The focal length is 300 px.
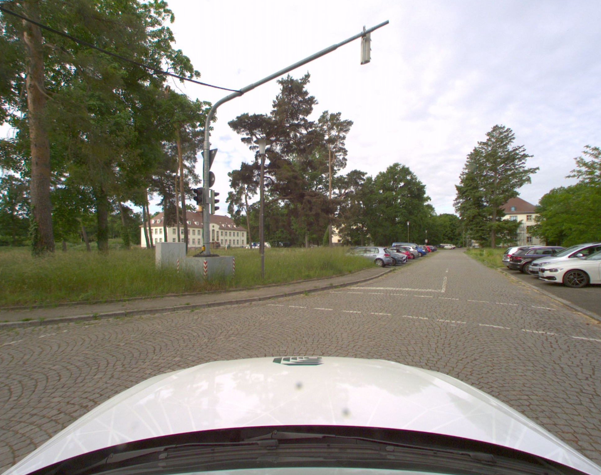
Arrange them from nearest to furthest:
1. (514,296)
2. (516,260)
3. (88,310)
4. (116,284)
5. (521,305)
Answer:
(88,310) → (521,305) → (116,284) → (514,296) → (516,260)

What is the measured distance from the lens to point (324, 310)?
23.6 feet

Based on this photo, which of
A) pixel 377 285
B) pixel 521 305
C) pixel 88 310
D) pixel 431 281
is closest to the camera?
pixel 88 310

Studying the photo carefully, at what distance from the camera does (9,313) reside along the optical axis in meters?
6.86

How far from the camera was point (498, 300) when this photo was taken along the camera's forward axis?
8423 mm

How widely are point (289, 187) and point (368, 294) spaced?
1819 cm

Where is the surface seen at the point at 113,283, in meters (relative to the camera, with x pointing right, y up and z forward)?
(-5.50, -1.32, 8.65)

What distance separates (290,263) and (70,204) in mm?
16145

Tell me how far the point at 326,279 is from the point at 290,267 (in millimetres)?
1695

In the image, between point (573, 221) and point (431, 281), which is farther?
point (573, 221)

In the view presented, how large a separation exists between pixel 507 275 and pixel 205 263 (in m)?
15.6

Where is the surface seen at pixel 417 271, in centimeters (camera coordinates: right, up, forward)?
(687, -199, 1795)

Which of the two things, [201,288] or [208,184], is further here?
[208,184]

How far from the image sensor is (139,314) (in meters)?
7.09

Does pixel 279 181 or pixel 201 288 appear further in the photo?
pixel 279 181

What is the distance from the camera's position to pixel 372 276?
14622 mm

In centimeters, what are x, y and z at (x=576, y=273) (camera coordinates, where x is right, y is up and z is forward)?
(989, -128, 1100)

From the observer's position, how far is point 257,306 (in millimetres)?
7825

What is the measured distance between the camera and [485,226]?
242ft

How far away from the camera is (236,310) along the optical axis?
281 inches

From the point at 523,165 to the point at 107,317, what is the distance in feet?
282

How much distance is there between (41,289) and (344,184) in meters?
67.6

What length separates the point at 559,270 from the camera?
441 inches
